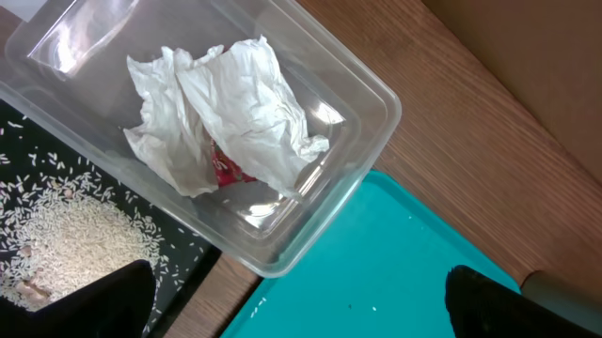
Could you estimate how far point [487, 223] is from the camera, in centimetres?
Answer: Roughly 39.5 cm.
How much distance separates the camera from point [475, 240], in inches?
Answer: Its depth is about 15.4 in.
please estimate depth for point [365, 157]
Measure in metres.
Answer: Its depth is about 0.253 m.
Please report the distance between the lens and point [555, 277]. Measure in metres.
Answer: The depth is 0.402 m.
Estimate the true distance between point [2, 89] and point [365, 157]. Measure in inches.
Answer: Roughly 10.4 in.
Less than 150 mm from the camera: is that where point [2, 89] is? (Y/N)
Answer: N.
